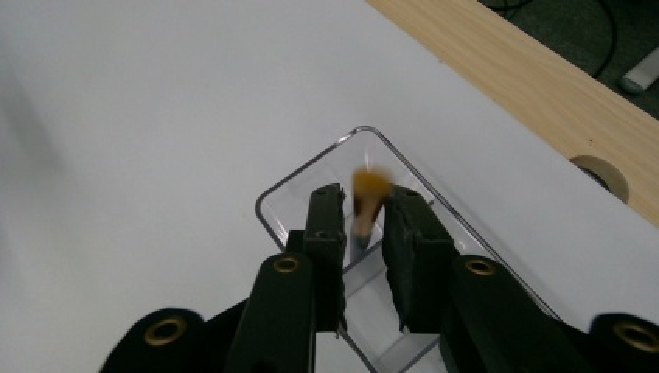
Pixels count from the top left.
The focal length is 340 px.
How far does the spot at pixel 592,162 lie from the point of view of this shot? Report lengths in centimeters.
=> About 26.7 cm.
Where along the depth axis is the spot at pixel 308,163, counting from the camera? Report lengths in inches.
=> About 5.5 in.
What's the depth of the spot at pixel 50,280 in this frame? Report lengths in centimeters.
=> About 23.9 cm.
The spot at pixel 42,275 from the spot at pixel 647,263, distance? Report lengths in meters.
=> About 0.409 m.
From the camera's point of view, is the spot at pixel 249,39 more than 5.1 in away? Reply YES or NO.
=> YES.
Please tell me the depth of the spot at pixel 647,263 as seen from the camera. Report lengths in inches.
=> About 8.4 in.
